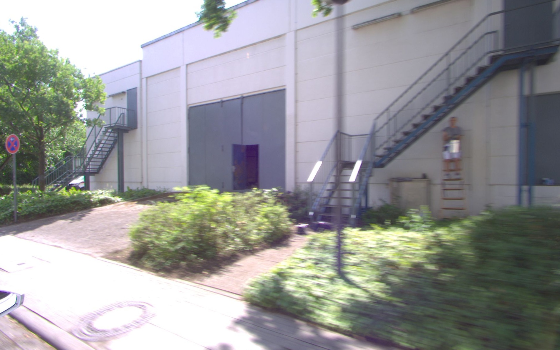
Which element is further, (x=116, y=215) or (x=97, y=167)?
(x=97, y=167)

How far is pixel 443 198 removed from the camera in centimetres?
804

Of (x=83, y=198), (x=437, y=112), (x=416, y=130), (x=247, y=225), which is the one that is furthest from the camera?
(x=83, y=198)

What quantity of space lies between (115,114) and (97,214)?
10.6 m

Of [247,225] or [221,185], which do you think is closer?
[247,225]

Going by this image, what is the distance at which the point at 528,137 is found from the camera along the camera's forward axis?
759 cm

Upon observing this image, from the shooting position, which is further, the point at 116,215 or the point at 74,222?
the point at 116,215

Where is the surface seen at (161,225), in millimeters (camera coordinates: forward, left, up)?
(5351, 2192, -907)

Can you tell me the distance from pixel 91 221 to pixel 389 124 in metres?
9.70

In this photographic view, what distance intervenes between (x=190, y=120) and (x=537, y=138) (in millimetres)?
13413

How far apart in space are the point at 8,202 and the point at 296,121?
10.5 meters

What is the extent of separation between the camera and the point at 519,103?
7583mm

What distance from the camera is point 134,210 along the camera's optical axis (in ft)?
32.8

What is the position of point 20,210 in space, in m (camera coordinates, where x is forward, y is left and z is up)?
(9.52, 8.55, -1.13)

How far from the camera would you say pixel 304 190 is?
1114 cm

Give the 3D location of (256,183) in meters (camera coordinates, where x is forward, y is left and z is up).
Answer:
(14.37, 1.15, -0.39)

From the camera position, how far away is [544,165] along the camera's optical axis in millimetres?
7428

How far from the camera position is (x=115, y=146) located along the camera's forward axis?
18.0 meters

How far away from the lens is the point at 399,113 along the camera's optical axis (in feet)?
29.0

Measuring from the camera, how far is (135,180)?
16.9 metres

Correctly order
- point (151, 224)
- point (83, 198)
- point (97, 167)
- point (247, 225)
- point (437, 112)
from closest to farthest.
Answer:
point (151, 224) < point (247, 225) < point (437, 112) < point (83, 198) < point (97, 167)

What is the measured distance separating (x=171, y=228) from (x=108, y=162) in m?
16.0

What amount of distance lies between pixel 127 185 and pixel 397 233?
16.4 meters
